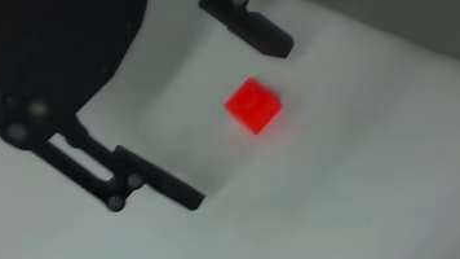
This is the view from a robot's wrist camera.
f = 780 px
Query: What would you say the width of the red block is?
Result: 1.7 cm.
